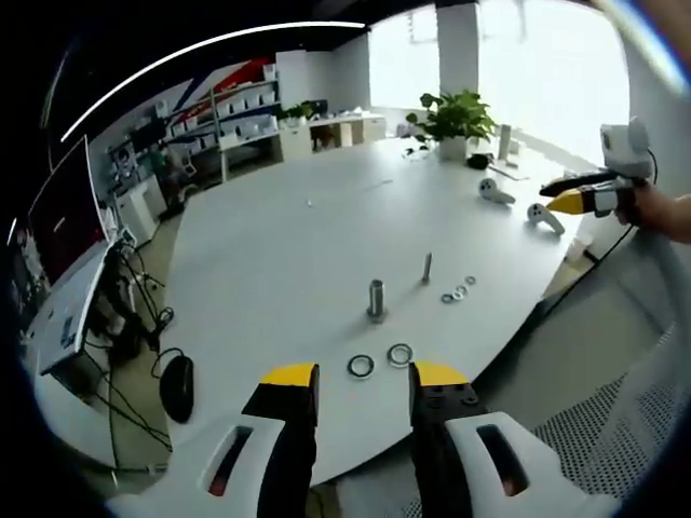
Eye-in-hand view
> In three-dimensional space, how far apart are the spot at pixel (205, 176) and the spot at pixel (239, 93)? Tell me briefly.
I get 2063 mm.
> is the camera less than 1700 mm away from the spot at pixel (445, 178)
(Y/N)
Y
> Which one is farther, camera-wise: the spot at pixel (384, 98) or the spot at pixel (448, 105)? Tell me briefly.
The spot at pixel (384, 98) is farther.
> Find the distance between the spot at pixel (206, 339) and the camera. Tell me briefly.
Depth: 303 mm.
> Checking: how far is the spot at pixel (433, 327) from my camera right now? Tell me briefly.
About 309 mm from the camera.
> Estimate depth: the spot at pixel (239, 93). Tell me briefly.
About 3514 mm from the camera.
